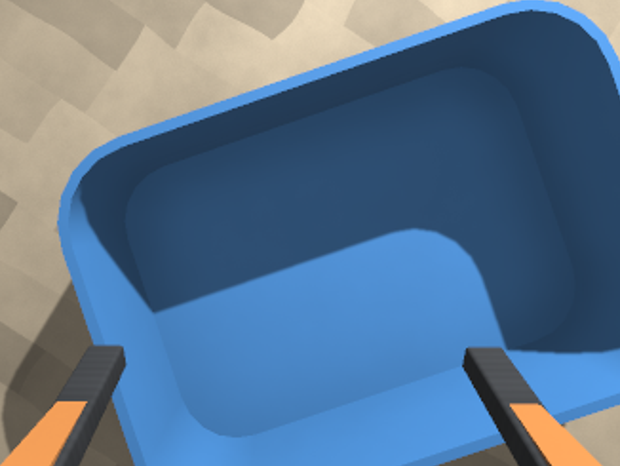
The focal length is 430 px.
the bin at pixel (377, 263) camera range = 28.8 centimetres
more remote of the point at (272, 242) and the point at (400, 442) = the point at (272, 242)
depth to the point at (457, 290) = 29.3 centimetres
